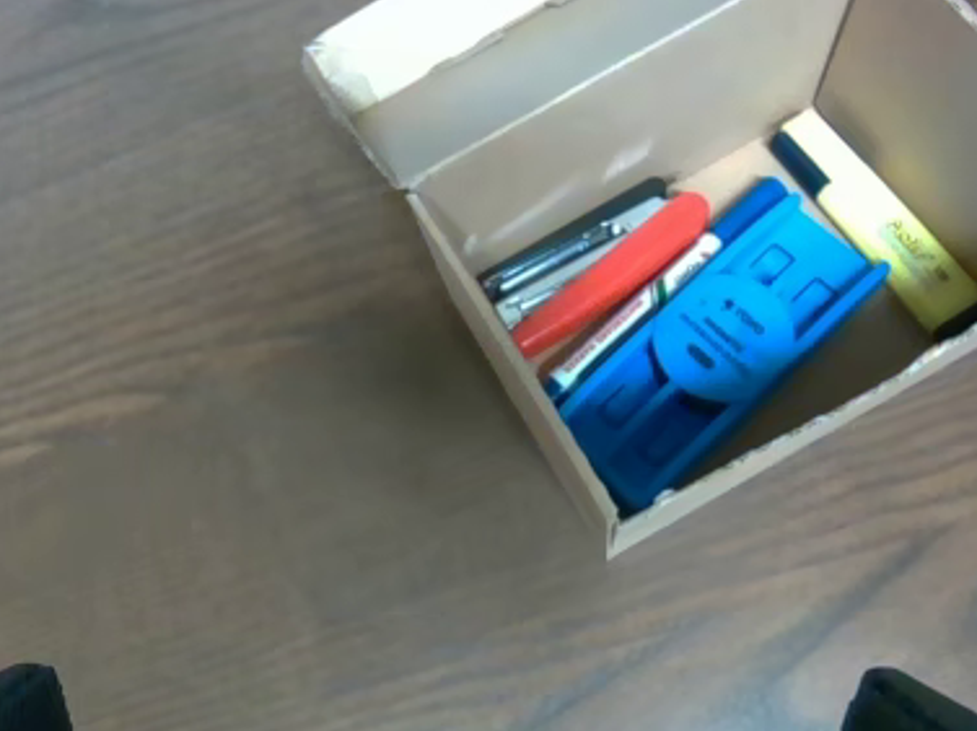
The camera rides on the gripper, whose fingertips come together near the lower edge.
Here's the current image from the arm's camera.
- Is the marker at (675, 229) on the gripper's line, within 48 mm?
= no
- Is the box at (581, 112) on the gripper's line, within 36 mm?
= no
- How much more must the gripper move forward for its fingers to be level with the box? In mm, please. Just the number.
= 243
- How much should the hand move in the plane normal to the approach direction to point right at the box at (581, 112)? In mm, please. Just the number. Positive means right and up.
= 47, 38
